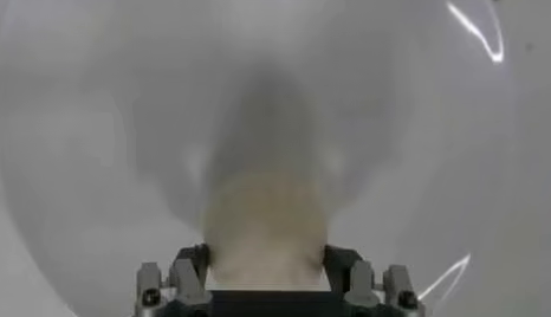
Between the point at [523, 245] and the point at [229, 143], the one that comes first in depth is the point at [229, 143].
The distance of the point at [494, 44] from the point at [523, 245] is about fifteen centimetres.
Along the camera's viewing axis, the point at [7, 28] is nineteen centimetres out.
Looking through the camera, the point at [494, 44] is about twenty-seven centimetres away.
Relative to the camera, the point at [298, 312] sits at a depth of fifteen centimetres.
Looking through the camera, the point at [347, 168] is about twenty-six centimetres away.
The camera is separated from the point at [296, 17] by twenty-four centimetres.
